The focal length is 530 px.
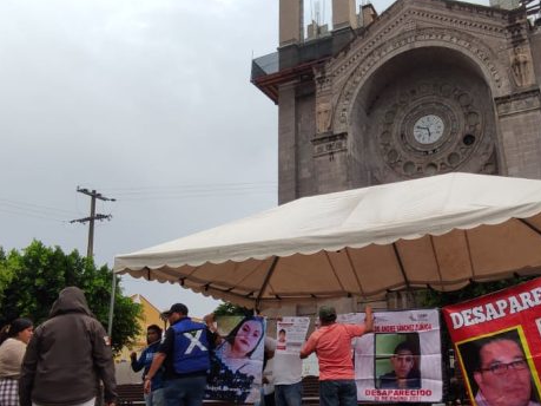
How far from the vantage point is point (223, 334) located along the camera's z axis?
870 cm

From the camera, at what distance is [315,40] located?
1475 inches

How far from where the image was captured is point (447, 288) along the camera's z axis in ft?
30.7

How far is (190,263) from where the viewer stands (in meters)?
7.36

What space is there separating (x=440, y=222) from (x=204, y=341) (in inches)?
133

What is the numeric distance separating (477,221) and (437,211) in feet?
1.70

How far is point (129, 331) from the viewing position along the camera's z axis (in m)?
23.7

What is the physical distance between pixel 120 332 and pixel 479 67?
21125mm

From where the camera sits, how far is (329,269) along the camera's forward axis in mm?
9763

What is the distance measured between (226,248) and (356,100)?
23.9m

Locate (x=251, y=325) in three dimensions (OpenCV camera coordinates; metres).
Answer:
(-0.29, 1.93, 8.39)

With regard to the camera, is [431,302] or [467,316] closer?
[467,316]

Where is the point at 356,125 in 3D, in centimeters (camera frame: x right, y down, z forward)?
(488, -435, 2977)

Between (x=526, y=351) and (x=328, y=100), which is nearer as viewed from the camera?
(x=526, y=351)

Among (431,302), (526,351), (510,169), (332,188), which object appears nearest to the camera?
(526,351)

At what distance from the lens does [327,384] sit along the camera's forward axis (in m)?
6.19

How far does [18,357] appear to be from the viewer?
22.8 ft

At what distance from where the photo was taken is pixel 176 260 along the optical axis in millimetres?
7432

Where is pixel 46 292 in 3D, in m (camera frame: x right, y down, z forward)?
(-8.08, 3.28, 20.41)

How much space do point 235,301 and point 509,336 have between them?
5946 millimetres

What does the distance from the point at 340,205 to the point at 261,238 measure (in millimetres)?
1334

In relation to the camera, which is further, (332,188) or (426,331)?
(332,188)

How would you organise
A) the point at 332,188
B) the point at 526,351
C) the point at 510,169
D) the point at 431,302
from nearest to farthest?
the point at 526,351 < the point at 431,302 < the point at 510,169 < the point at 332,188
